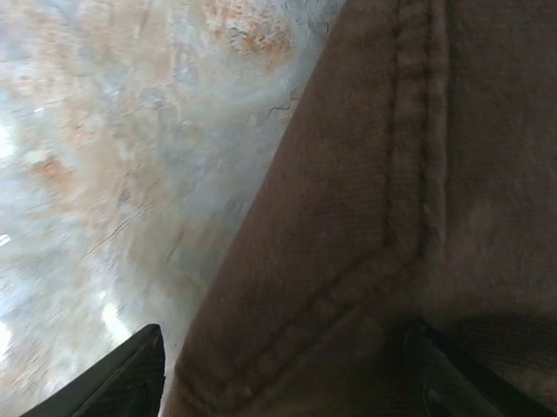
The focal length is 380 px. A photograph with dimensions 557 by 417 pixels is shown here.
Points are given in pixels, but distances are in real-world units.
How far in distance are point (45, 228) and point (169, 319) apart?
0.148ft

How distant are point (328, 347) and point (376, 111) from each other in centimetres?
6.2

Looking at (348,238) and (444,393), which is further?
(348,238)

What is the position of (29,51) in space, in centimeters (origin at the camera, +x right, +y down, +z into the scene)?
(-5.4, -3.4, 8.1)

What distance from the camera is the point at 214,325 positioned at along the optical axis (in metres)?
0.10

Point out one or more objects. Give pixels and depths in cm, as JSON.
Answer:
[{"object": "pants", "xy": [418, 165], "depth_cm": 9.4}]

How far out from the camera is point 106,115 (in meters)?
0.09

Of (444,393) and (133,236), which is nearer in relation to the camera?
(444,393)

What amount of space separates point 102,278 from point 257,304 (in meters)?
0.04

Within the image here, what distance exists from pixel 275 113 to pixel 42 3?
5.9 cm

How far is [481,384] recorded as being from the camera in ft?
0.21

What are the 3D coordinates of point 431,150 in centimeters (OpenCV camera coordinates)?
(3.8, -1.4, 9.4)

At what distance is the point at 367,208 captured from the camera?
0.10 meters

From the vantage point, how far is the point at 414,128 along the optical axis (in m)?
0.09

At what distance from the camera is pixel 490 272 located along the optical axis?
0.320 feet

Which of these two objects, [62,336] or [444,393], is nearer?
[444,393]

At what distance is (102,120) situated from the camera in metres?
0.09

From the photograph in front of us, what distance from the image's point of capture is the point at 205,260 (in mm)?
115
